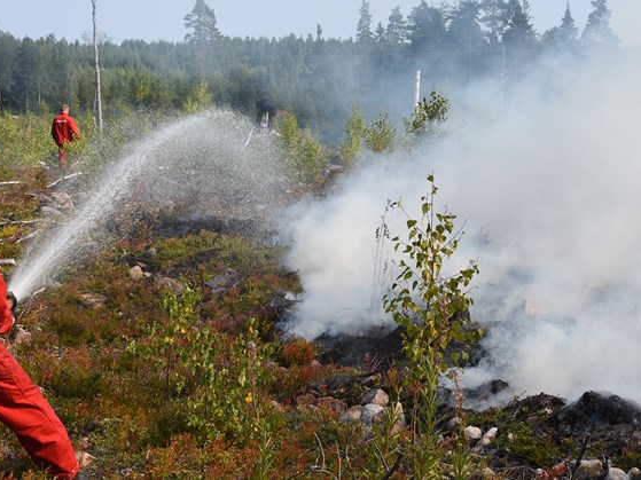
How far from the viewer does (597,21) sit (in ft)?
177

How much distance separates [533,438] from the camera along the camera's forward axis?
17.8 ft

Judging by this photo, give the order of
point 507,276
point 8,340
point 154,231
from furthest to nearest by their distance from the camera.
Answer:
point 154,231
point 507,276
point 8,340

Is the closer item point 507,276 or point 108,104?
point 507,276

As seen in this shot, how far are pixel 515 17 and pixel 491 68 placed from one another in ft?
20.4

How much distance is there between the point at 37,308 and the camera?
27.7 feet

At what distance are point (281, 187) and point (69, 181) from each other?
7.32 m

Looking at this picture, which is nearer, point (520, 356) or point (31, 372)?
point (31, 372)

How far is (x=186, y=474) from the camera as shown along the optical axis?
4287 millimetres

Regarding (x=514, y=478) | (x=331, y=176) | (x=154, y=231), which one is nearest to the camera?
(x=514, y=478)

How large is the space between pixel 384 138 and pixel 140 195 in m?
9.52

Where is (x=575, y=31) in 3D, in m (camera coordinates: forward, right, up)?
(59.10, 26.83, 22.03)

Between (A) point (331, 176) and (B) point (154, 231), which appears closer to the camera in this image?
(B) point (154, 231)

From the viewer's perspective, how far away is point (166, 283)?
1062 centimetres

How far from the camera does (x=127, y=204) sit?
16438mm

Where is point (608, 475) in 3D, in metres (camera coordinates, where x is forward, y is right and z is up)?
(4.55, 2.33, -1.92)

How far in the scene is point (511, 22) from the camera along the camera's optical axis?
57.8 metres

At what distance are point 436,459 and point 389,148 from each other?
19067 millimetres

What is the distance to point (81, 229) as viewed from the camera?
1430 cm

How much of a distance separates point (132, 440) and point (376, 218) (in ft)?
30.5

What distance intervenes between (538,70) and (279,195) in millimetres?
23232

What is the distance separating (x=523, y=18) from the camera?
57.0m

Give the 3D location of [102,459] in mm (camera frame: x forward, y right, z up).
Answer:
(4439, -1779, -1797)
